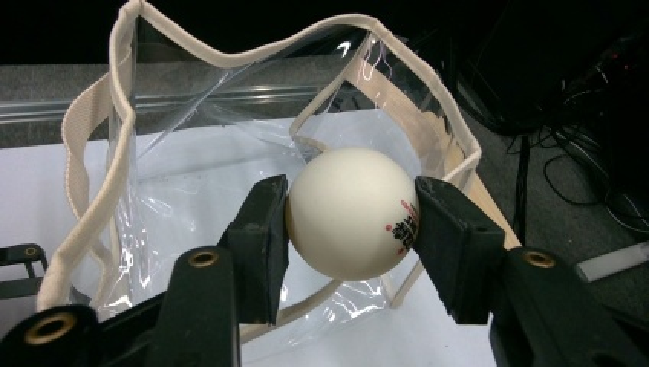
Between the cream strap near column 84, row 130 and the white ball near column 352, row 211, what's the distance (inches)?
Straight line: 8.0 inches.

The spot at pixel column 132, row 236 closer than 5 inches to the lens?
no

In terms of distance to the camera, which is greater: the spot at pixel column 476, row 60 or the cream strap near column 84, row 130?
The spot at pixel column 476, row 60 is farther.

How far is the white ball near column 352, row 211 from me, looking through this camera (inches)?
The camera is 3.2 inches from the white ball near column 352, row 211.

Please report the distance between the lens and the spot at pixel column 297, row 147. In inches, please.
I'd estimate 16.2 inches.

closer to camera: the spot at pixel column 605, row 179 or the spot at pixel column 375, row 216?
The nearer one is the spot at pixel column 375, row 216.

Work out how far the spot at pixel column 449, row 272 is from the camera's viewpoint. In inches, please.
Estimated at 3.0 inches.

